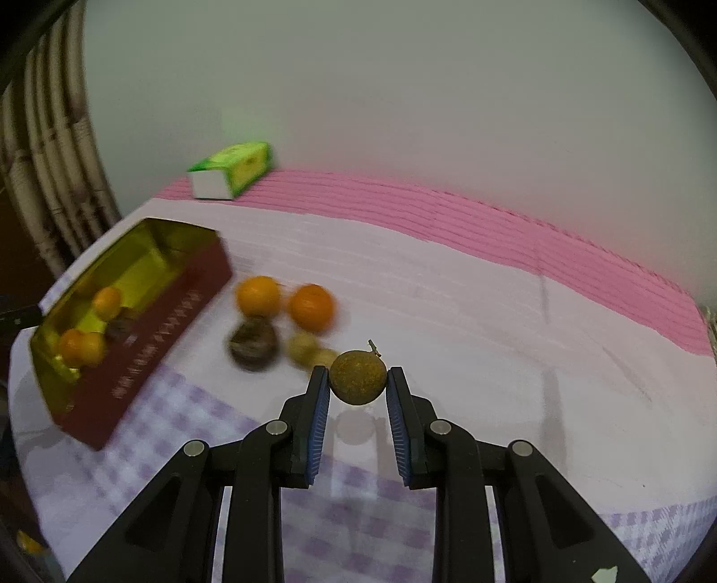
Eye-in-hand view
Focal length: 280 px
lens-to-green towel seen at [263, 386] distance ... no green towel visible
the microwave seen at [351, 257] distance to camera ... not visible
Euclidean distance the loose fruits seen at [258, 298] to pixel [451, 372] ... 16.1 centimeters
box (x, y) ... [233, 173]
